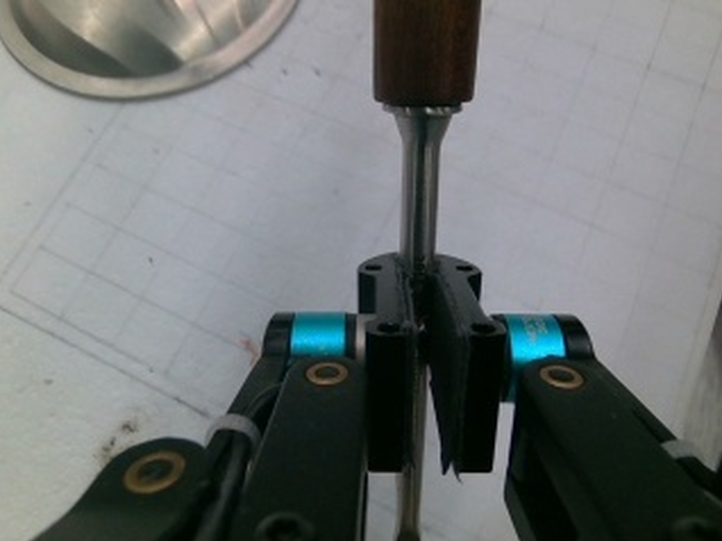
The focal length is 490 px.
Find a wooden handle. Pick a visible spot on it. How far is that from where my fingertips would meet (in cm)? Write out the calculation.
Where the fingertips would meet: at (409, 305), depth ≈ 11.4 cm
Wooden handle: at (427, 51), depth ≈ 8.8 cm
Forward = object depth - fingertip depth = 8.8 - 11.4 = -2.6 cm
Right of the fingertips ≈ 0.1 cm
Down from the fingertips ≈ -4.7 cm
Distance = √(forward² + right² + down²) = √((-2.6)² + 0.1² + (-4.7)²) = 5.4 cm
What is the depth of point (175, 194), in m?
0.20
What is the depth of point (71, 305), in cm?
18.3
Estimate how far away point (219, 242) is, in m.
0.19
